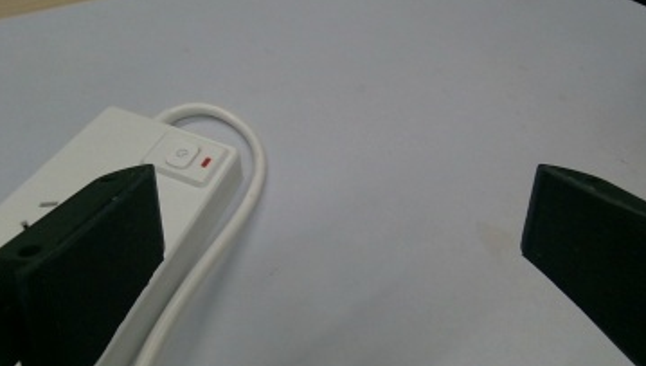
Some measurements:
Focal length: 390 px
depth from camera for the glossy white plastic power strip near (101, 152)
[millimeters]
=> Estimated at 199 millimeters.
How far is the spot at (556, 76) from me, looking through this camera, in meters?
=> The depth is 0.333 meters.
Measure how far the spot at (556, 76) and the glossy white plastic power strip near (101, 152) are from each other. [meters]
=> Just about 0.351 meters.
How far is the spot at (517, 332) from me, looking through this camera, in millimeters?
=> Looks like 189 millimeters.
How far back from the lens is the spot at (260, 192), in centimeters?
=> Somewhere near 21.7 centimeters.
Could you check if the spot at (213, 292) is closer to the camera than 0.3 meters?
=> Yes
